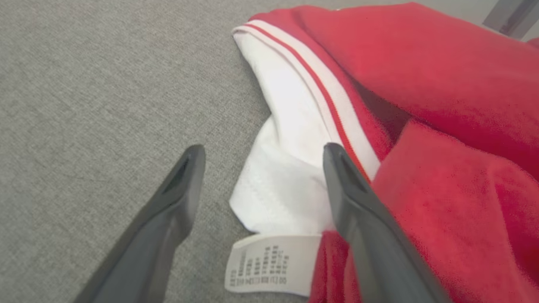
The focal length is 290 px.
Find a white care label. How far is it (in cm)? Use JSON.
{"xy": [266, 264], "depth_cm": 10.7}
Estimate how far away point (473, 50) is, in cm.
12.5
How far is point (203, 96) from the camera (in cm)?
16.3
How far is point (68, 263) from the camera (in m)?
0.11
